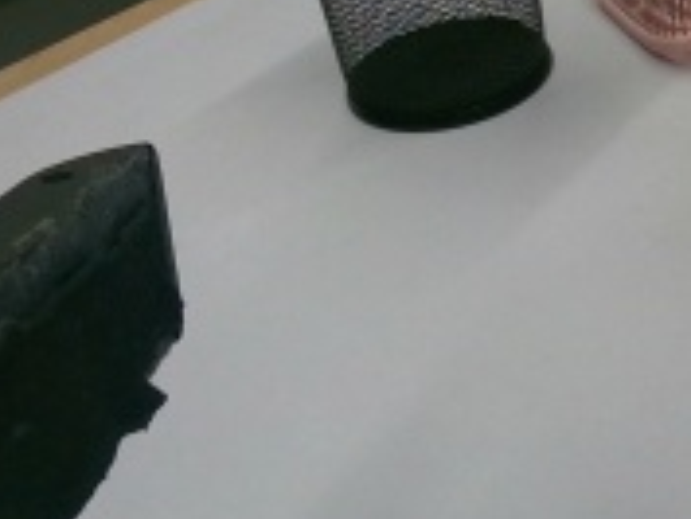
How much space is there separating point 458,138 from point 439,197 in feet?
0.115

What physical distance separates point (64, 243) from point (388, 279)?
169mm

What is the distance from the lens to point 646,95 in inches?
11.43

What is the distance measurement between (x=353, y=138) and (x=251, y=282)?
0.082 m

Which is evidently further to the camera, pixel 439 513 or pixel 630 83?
pixel 630 83

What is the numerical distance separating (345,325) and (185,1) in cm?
37.2

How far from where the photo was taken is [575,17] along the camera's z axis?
35.5 centimetres

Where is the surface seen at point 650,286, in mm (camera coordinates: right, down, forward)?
(81, 7, 216)

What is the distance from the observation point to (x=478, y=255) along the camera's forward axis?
24.6 centimetres

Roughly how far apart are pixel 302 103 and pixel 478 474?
20.9cm

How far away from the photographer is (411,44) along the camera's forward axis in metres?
0.294

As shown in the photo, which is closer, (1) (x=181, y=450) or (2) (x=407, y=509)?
(2) (x=407, y=509)

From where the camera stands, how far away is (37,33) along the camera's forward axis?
178.8cm

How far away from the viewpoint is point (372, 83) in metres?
0.312

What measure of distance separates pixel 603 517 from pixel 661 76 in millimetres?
187

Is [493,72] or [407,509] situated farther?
[493,72]

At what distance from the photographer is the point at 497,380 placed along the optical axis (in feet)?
0.677

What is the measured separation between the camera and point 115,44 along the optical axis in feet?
1.545

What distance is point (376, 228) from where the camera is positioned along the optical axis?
0.271m

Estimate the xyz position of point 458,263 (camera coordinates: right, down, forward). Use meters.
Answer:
(0.034, 0.001, 0.246)

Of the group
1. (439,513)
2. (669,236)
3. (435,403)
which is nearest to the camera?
(439,513)

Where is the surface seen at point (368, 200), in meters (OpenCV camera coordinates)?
(0.009, -0.020, 0.285)

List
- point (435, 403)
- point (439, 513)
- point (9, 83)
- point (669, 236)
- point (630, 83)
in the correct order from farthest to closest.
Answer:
point (9, 83) → point (630, 83) → point (669, 236) → point (435, 403) → point (439, 513)
